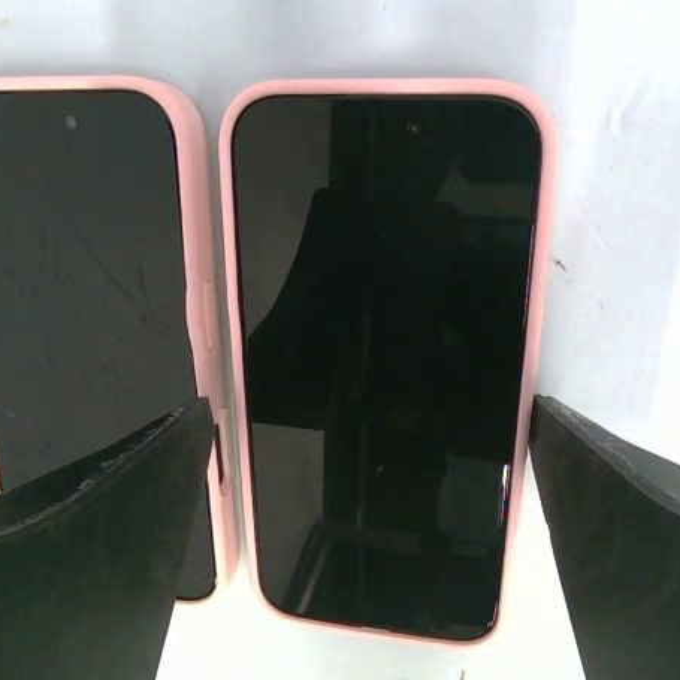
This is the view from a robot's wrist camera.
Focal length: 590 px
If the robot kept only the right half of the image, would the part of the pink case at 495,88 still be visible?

yes

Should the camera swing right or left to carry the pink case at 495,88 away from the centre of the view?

left

